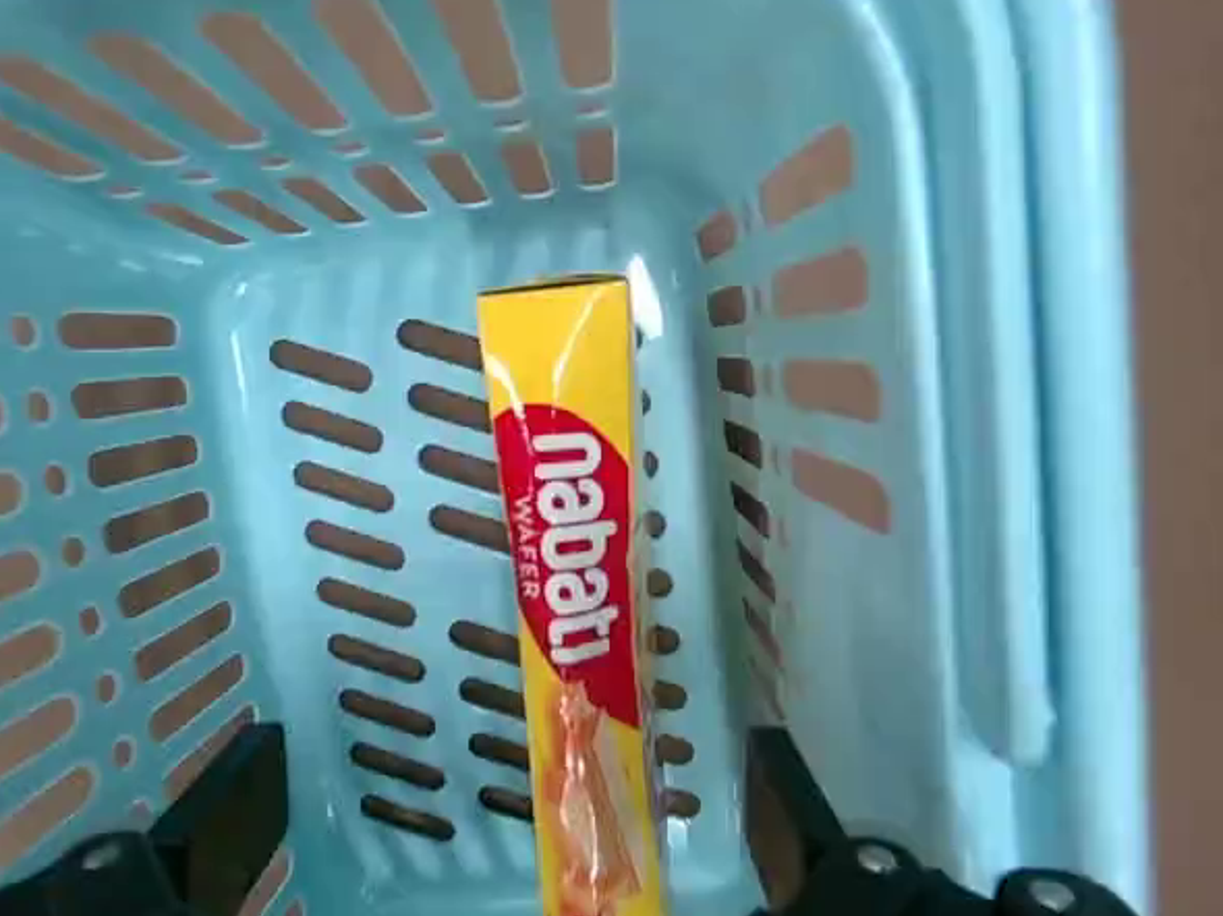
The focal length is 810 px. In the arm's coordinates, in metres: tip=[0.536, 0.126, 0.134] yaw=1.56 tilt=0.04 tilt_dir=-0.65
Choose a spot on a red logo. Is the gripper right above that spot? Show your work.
Red logo: at (566, 479)
Spot straight below the gripper: (534, 667)
Offset right in the picture ≈ 0.008 m
Offset up in the picture ≈ 0.045 m
Picture right, in the arm's axes = (cos(yaw), sin(yaw)) = (cos(1.56), sin(1.56)) = (0.011, 1.000)
Picture up, in the arm's axes = (-sin(yaw), cos(yaw)) = (-1.000, 0.011)
Move = offset right * picture right + offset up * picture up = 0.008 * (0.011, 1.000) + 0.045 * (-1.000, 0.011) = (-0.045, 0.008) m
Goal = tip + move = (0.536, 0.126) + (-0.045, 0.008) = (0.491, 0.134) m
Length of the move = sqrt((-0.045)^2 + 0.008^2) = 0.046 m
Lined up (within 0.02 m)? 0.046 >= 0.02, so no
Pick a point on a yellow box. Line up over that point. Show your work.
Yellow box: at (556, 338)
Spot straight below the gripper: (534, 667)
Offset right in the picture ≈ 0.005 m
Offset up in the picture ≈ 0.077 m
Picture right, in the arm's axes = (cos(yaw), sin(yaw)) = (cos(1.56), sin(1.56)) = (0.011, 1.000)
Picture up, in the arm's axes = (-sin(yaw), cos(yaw)) = (-1.000, 0.011)
Move = offset right * picture right + offset up * picture up = 0.005 * (0.011, 1.000) + 0.077 * (-1.000, 0.011) = (-0.077, 0.006) m
Goal = tip + move = (0.536, 0.126) + (-0.077, 0.006) = (0.459, 0.132) m
Length of the move = sqrt((-0.077)^2 + 0.006^2) = 0.077 m
Lined up to begin with (within 0.02 m)? 0.077 >= 0.02, so no
